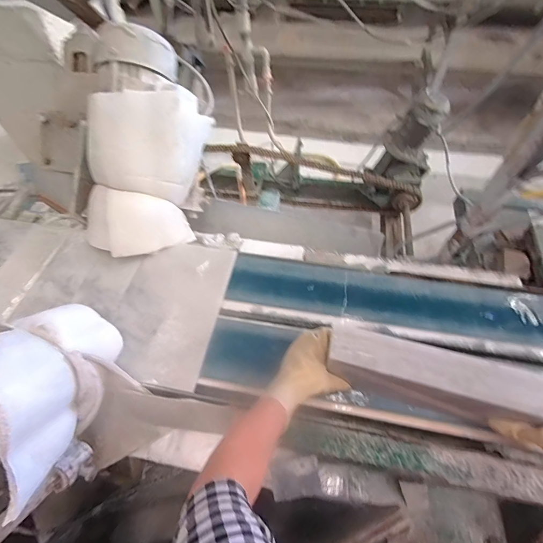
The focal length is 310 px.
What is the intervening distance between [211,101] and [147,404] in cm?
68.5

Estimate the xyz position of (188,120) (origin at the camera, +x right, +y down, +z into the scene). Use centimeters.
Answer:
(-17.0, -31.0, 63.7)

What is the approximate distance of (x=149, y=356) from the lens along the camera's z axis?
56.4 cm

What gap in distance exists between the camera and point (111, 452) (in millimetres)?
533

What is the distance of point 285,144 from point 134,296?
166.6cm

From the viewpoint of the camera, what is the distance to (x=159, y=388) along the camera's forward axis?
1.730 ft

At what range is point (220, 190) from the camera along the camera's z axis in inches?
70.75

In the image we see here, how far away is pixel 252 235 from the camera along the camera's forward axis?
0.860 meters

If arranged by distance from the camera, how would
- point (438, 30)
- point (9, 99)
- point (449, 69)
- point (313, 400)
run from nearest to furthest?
point (313, 400) < point (9, 99) < point (438, 30) < point (449, 69)

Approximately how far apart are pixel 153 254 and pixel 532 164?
27.85 inches

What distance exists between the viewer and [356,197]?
1.669 meters

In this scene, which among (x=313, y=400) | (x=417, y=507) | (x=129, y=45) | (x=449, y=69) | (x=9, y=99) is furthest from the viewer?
(x=449, y=69)

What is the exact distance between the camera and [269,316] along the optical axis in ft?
1.999

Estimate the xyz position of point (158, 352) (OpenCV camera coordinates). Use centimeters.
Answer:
(-20.8, 14.8, 57.0)

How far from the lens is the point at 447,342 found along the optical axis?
0.576 metres

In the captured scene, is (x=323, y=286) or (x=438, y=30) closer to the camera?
(x=323, y=286)

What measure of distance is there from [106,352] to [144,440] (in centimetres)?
16.6

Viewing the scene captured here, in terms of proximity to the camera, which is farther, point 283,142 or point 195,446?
point 283,142

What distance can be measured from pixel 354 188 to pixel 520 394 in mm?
1370

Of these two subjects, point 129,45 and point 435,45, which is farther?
point 435,45

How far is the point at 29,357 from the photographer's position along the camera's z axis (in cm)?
40.3

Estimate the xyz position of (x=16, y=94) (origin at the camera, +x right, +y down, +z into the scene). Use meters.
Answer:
(-1.233, -0.857, 1.500)

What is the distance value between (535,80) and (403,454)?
8.796 feet
